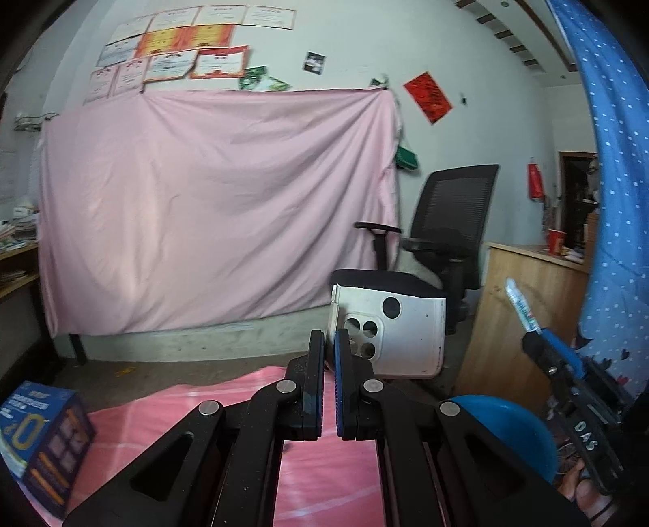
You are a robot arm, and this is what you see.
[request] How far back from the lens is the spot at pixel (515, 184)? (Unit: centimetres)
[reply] The spot at pixel (515, 184) sits about 168.8 centimetres away.
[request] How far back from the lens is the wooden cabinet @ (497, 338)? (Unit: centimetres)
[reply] The wooden cabinet @ (497, 338) sits about 63.9 centimetres away.
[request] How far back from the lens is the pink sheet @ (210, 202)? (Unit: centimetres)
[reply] The pink sheet @ (210, 202) sits about 95.6 centimetres away.
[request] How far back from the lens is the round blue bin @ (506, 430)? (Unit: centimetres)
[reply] The round blue bin @ (506, 430) sits about 30.8 centimetres away.
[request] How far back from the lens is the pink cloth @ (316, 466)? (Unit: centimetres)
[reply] The pink cloth @ (316, 466) sits about 20.9 centimetres away.
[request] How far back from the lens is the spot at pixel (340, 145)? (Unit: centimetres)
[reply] The spot at pixel (340, 145) sits about 109.1 centimetres away.
